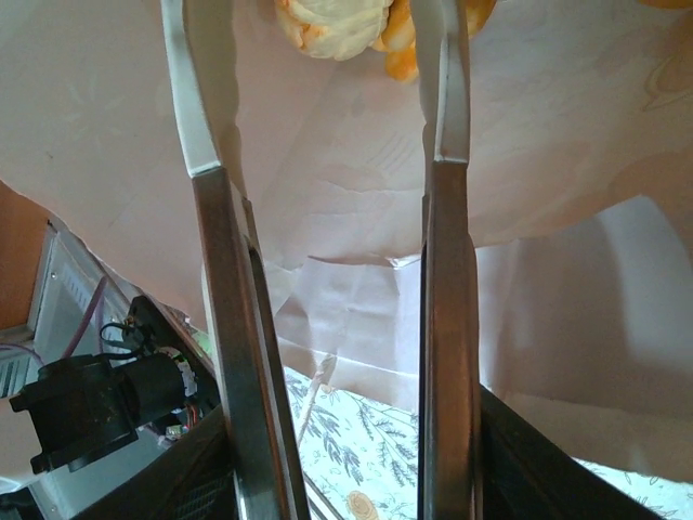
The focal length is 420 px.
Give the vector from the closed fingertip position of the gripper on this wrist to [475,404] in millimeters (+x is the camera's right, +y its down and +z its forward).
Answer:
(21, -7, -22)

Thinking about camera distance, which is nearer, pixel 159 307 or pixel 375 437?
pixel 375 437

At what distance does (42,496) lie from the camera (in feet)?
2.380

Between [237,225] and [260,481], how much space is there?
0.151 ft

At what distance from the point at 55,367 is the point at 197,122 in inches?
13.75

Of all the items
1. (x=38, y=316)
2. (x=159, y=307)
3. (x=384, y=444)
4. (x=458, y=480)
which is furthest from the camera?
(x=38, y=316)

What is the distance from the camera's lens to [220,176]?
0.273 feet

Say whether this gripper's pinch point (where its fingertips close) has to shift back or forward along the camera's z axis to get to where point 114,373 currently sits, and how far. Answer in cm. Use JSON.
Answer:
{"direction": "forward", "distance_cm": 27.8}

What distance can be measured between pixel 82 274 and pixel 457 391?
0.599 m

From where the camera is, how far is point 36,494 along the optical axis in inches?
29.16

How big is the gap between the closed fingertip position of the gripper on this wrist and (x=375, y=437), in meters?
0.259

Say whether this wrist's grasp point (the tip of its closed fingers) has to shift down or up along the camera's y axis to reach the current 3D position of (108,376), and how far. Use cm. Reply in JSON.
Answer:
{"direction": "down", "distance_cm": 6.5}

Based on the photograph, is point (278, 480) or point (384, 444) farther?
point (384, 444)

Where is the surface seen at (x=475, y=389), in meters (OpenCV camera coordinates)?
(0.023, 0.022, 0.075)

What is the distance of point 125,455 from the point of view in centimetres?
54.9

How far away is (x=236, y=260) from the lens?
0.261ft

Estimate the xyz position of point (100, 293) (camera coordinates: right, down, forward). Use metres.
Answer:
(-0.298, 0.035, 0.503)

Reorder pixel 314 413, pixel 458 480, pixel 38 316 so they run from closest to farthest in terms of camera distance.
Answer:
1. pixel 458 480
2. pixel 314 413
3. pixel 38 316

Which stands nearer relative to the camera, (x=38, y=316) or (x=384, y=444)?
(x=384, y=444)

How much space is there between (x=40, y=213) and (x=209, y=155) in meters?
0.628

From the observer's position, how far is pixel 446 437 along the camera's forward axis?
72mm

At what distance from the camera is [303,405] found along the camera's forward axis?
0.369 m

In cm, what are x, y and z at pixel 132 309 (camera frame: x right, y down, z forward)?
(-24.9, 5.2, 48.4)

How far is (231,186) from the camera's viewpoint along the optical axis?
0.084 m

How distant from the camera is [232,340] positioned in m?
0.076

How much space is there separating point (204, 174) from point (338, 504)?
359mm
